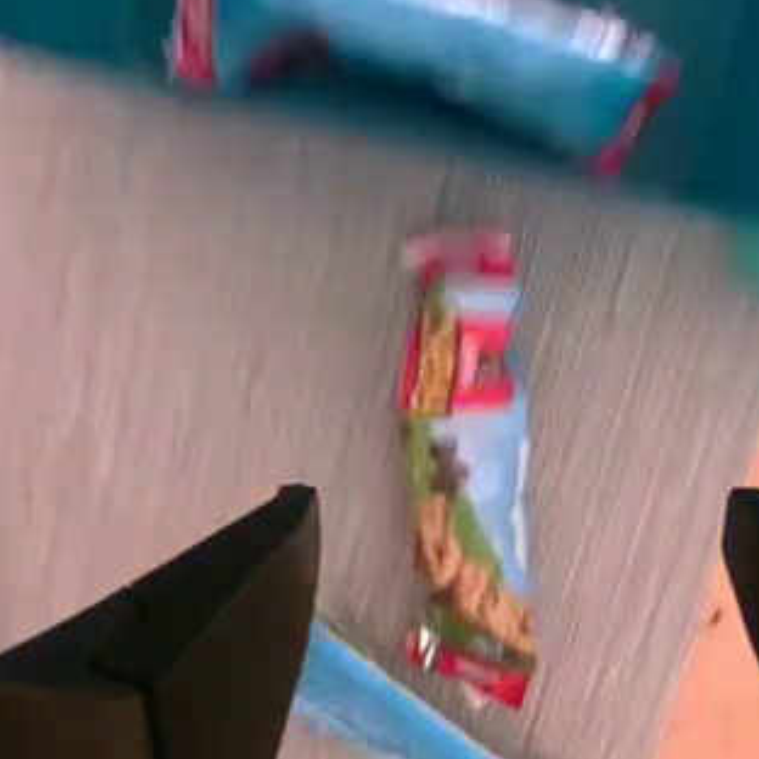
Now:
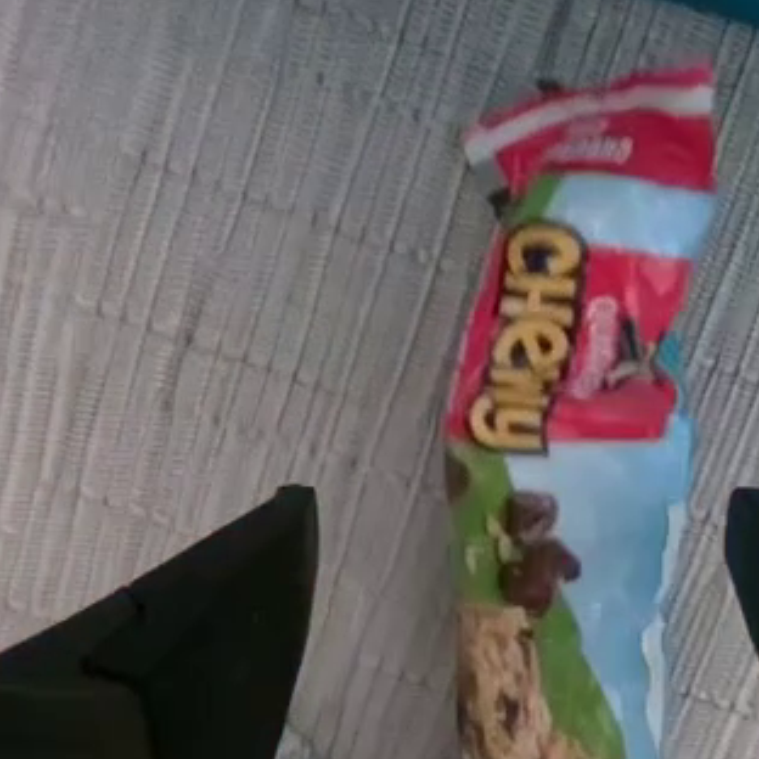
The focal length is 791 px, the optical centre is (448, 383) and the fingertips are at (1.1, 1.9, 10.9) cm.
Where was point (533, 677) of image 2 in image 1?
[450, 531]
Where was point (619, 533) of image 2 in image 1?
[492, 456]
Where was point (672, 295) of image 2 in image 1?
[505, 334]
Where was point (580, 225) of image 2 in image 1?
[456, 301]
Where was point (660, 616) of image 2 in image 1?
[519, 501]
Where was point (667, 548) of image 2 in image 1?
[520, 463]
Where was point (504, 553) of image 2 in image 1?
[432, 469]
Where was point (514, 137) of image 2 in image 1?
[423, 258]
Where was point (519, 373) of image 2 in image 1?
[432, 374]
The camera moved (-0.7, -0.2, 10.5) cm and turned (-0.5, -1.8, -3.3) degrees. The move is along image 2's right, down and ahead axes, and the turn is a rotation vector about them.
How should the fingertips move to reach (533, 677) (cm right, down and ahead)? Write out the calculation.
In image 1: (450, 531)
Lens distortion: small
With the camera's turn undone = (450, 531) rotated by (0.5, 1.8, 3.3) degrees = (467, 525)
Shift in y = 525 - 677 = -152 px
Pixels from centre = 525 - 383 = 142 px
Depth = (focal length * move down - pixels from centre * move ahead) / shift = (791 * (-0.2) - 142 * 10.5) / (-152) = (-158.2 - 1491) / (-152) = -1649.2 / (-152) = 10.8 cm
Right of the camera = (x - centre x) * depth / focal length = (533 - 448) * 10.8 / 791 = 1.2 cm
Down from the camera = (y - centre y) * depth / focal length = (677 - 383) * 10.8 / 791 = 4.0 cm
Offset = (right, down, depth) - fingertips = (1.2, 4.0, 10.8) - (1.1, 1.9, 10.9) = (0.1, 2.1, -0.1) cm
Would closing now pinch that exact spot? no
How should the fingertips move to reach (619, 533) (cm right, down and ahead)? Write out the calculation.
In image 1: (492, 456)
Lens distortion: small
With the camera's turn undone = (492, 456) rotated by (0.5, 1.8, 3.3) degrees = (513, 452)
Shift in x = 513 - 619 = -106 px
Pixels from centre = 513 - 448 = 65 px
Depth = (focal length * move right - pixels from centre * move ahead) / shift = (791 * (-0.7) - 65 * 10.5) / (-106) = (-553.7 - 682.5) / (-106) = -1236.2 / (-106) = 11.7 cm
Right of the camera = (x - centre x) * depth / focal length = (619 - 448) * 11.7 / 791 = 2.5 cm
Down from the camera = (y - centre y) * depth / focal length = (533 - 383) * 11.7 / 791 = 2.2 cm
Offset = (right, down, depth) - fingertips = (2.5, 2.2, 11.7) - (1.1, 1.9, 10.9) = (1.4, 0.3, 0.8) cm
Would closing now pinch that exact spot? maybe
